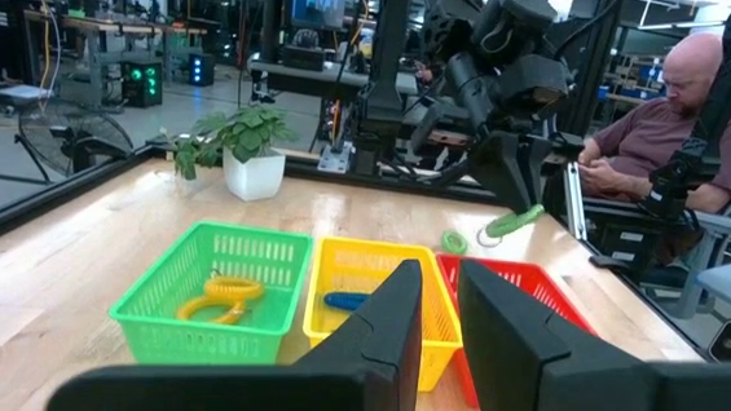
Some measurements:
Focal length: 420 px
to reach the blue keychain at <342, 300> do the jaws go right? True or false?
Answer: False
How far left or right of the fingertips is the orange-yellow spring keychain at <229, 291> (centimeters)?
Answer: Left: 15.5 cm
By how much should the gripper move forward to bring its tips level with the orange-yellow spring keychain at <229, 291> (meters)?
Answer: 0.217 m
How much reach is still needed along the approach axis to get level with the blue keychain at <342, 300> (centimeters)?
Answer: 23.9 cm
